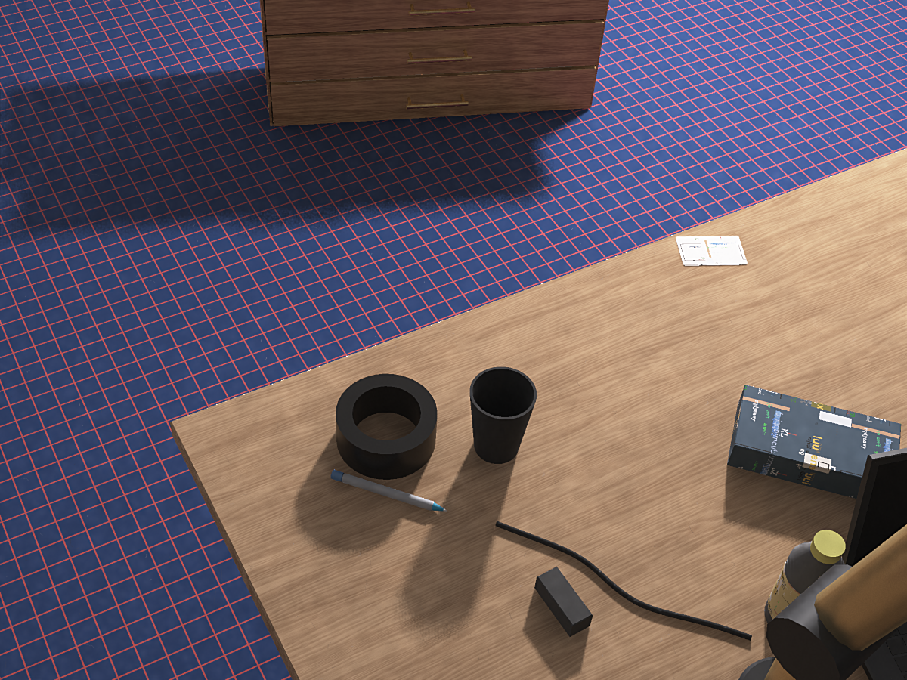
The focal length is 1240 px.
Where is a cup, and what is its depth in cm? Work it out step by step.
Pixel: (501, 401)
Edges: (503, 366), (503, 463)
Span in pixels = 463 − 366 = 97 px
True span ≈ 11.0 cm
Distance from the camera = focal length × true span / span in pixels = 1240 × 11.0 / 97 = 140.6 cm
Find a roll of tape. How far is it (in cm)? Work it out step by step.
Pixel: (381, 452)
Edges: (386, 374), (386, 479)
Span in pixels = 479 − 374 = 105 px
True span ≈ 12.1 cm
Distance from the camera = focal length × true span / span in pixels = 1240 × 12.1 / 105 = 142.9 cm
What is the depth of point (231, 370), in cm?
245.2
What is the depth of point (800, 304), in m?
1.578
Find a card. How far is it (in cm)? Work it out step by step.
Pixel: (711, 251)
Edges: (680, 251), (742, 250)
Span in pixels = √((742 − 680)² + (251 − 250)²) = 62 px
True span ≈ 8.4 cm
Distance from the camera = focal length × true span / span in pixels = 1240 × 8.4 / 62 = 168.0 cm
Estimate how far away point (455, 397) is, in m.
1.448
